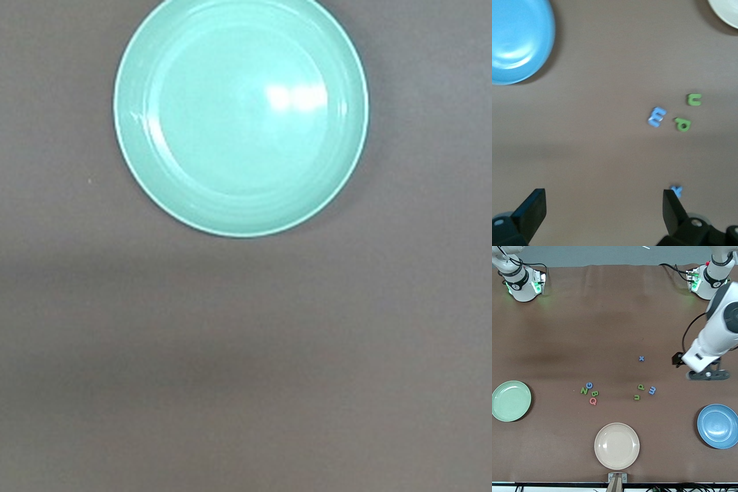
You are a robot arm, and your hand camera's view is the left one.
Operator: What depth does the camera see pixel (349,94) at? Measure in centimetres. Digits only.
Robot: 53.9
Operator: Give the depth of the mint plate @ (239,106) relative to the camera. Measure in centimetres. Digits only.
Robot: 55.9
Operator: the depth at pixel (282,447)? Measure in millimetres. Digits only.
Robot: 597
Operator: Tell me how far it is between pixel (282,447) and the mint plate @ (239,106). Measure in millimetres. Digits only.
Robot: 294
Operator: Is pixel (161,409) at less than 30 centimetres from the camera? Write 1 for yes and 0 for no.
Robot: 0
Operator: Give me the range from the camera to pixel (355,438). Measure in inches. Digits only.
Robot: 23.2
